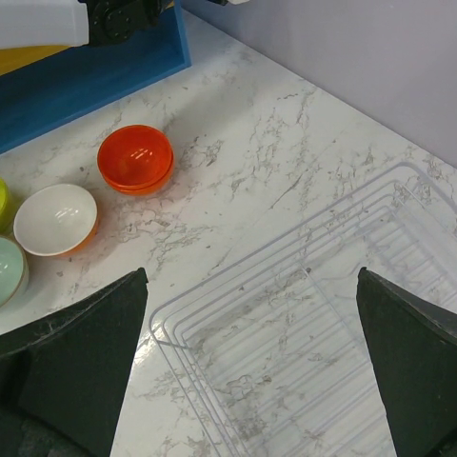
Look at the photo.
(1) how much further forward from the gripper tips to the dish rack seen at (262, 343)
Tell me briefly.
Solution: Something like 0.131 m.
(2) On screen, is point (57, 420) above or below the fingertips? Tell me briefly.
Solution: Point (57, 420) appears below the fingertips in the picture.
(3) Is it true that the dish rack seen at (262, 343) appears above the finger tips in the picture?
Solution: No.
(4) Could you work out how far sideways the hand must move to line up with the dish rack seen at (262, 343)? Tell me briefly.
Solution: Roughly 0.012 m right.
